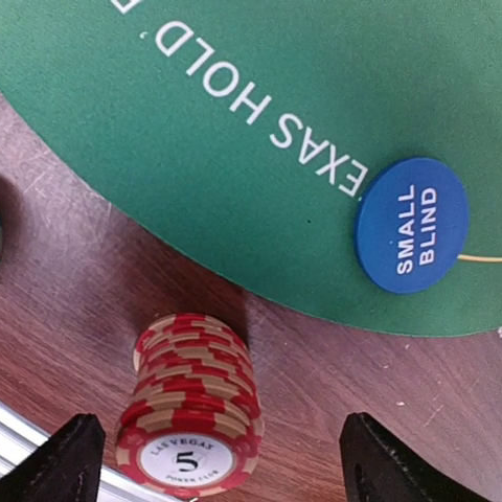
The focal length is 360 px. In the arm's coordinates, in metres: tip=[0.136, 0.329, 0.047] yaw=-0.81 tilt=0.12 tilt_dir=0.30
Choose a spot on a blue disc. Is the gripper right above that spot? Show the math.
Blue disc: pixel (412, 224)
Going straight down, the gripper lands at: (222, 438)
Offset right in the image ≈ 0.067 m
Offset up in the image ≈ 0.055 m
Image right, in the arm's axes = (cos(yaw), sin(yaw)) = (cos(-0.81), sin(-0.81)) = (0.689, -0.724)
Image up, in the arm's axes = (-sin(yaw), cos(yaw)) = (0.724, 0.689)
Move = offset right × image right + offset up × image up = 0.067 × (0.689, -0.724) + 0.055 × (0.724, 0.689) = (0.086, -0.011) m
Goal = tip + move = (0.136, 0.329) + (0.086, -0.011) = (0.222, 0.318) m
Distance to move = √(0.086² + (-0.011)²) = 0.087 m
Lined up (within 0.02 m)? 0.087 ≥ 0.02, so no
